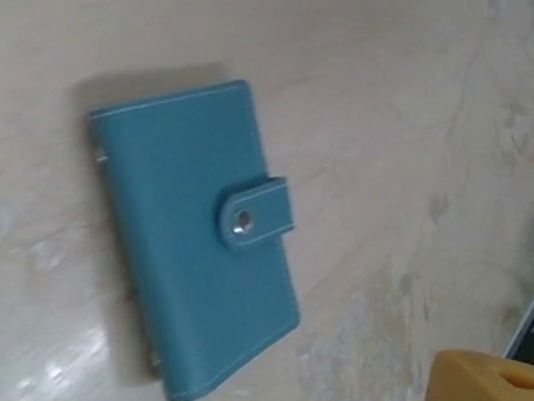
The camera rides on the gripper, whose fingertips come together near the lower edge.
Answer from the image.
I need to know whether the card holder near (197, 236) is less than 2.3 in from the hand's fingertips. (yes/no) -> no
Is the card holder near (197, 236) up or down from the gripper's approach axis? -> down
